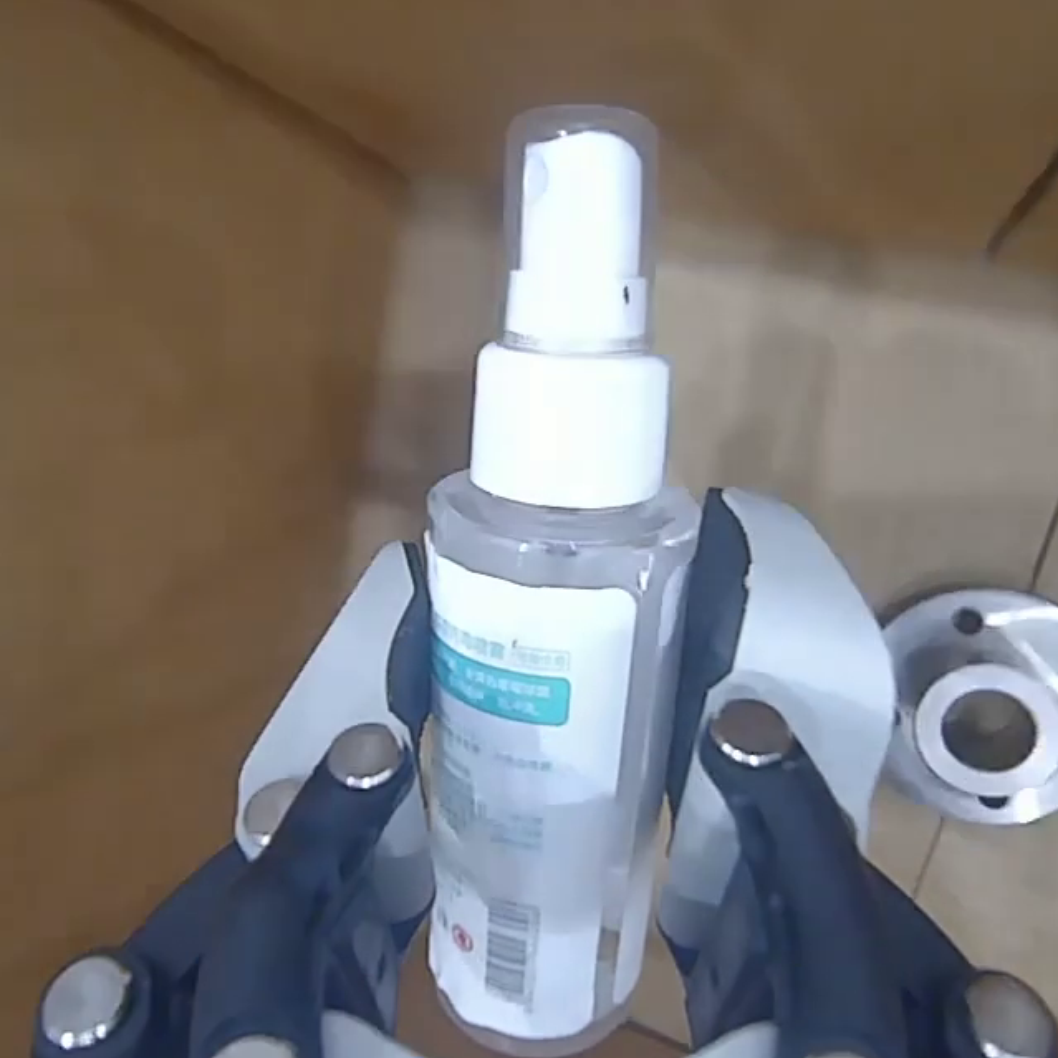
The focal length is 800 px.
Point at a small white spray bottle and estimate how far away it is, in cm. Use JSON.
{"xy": [555, 547], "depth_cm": 9.8}
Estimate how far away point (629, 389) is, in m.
0.10
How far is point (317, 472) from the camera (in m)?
0.21
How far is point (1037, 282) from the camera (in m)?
0.17
